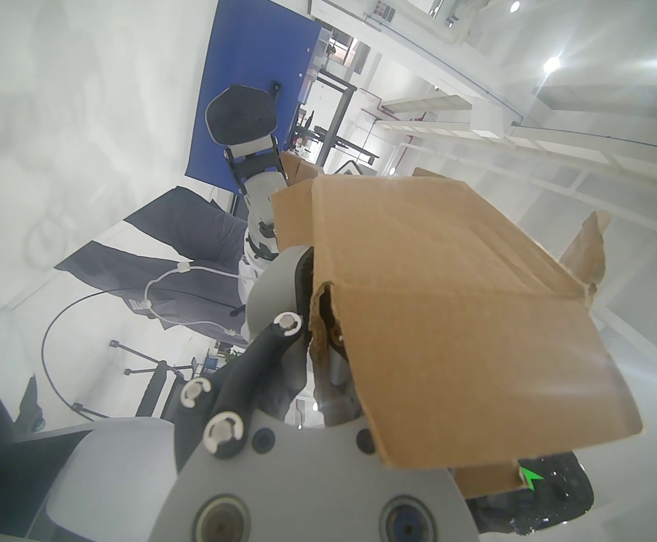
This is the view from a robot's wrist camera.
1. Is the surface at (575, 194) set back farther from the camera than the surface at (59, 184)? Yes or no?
Yes
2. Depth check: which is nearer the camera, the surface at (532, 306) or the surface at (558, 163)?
Of the surface at (532, 306) and the surface at (558, 163), the one in front from the camera's view is the surface at (532, 306).
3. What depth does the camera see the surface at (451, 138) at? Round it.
The surface at (451, 138) lies at roughly 628 cm from the camera.
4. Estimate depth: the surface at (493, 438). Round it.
By my estimate, the surface at (493, 438) is 5 cm from the camera.
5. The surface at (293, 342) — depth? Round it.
From where the picture was taken, the surface at (293, 342) is about 8 cm away.
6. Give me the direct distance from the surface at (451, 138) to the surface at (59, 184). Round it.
The direct distance between the surface at (451, 138) and the surface at (59, 184) works out to 786 cm.
